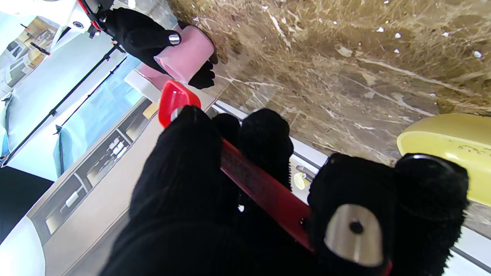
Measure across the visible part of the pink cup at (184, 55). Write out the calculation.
True size ≈ 8.1 cm
Endpoints: (168, 72), (205, 35)
Size in pixels = sqrt((205 - 168)^2 + (72 - 35)^2) = 52 px
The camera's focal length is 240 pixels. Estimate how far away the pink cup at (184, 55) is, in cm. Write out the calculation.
Distance from the camera = focal length * true size / size in pixels = 240 * 8.1 / 52 = 37.4 cm
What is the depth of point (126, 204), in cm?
85.6
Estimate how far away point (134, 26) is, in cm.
34.7
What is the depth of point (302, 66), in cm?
27.9
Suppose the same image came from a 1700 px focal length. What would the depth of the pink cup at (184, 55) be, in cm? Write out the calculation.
Distance from the camera = focal length * true size / size in pixels = 1700 * 8.1 / 52 = 264.8 cm
